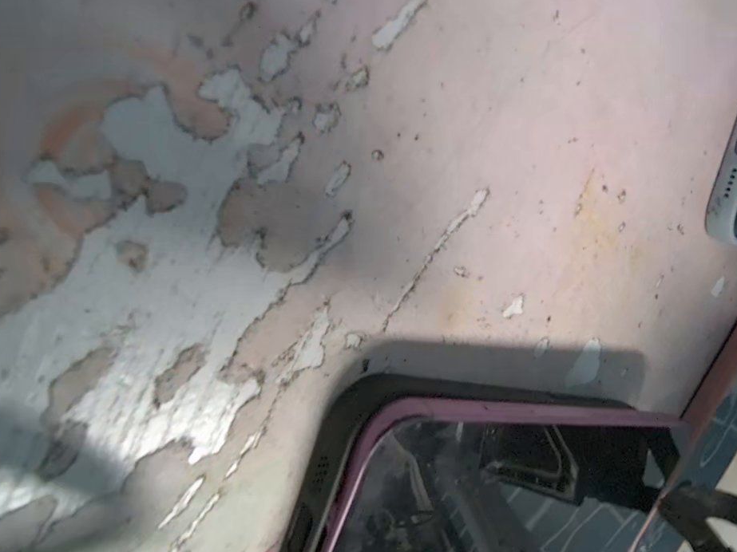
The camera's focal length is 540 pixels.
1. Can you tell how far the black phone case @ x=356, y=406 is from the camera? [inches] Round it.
5 in
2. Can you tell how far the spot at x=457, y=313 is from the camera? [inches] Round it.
6 in
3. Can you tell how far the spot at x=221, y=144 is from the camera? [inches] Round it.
4 in
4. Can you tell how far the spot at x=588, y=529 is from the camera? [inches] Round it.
8 in
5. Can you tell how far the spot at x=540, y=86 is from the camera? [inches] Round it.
5 in
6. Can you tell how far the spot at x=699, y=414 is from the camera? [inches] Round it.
10 in
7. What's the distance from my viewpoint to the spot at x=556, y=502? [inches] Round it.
7 in
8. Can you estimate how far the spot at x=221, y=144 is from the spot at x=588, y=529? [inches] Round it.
7 in
